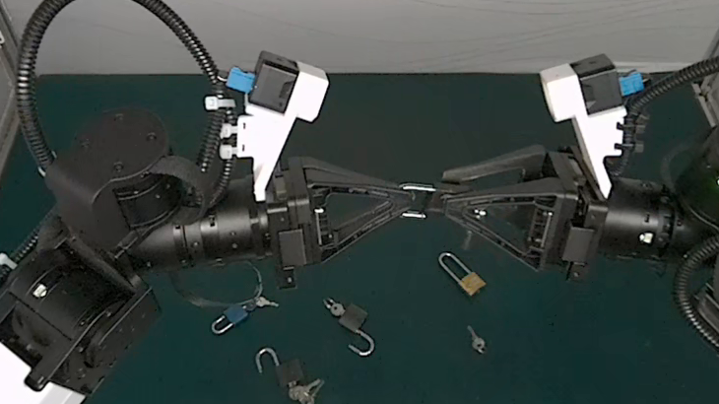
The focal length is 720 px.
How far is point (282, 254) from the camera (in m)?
0.465
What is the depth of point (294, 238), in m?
0.460
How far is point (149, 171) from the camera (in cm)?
41.5
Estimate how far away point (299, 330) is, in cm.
93.9
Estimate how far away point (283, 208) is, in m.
0.454
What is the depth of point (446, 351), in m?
0.925
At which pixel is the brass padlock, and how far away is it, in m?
(468, 279), 0.980 m
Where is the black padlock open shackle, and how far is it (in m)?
(354, 316), 0.948 m
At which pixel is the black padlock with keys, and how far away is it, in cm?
(292, 372), 89.8 cm
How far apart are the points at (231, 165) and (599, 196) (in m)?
0.249
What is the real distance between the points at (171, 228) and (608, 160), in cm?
30.5
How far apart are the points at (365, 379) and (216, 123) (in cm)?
55.3
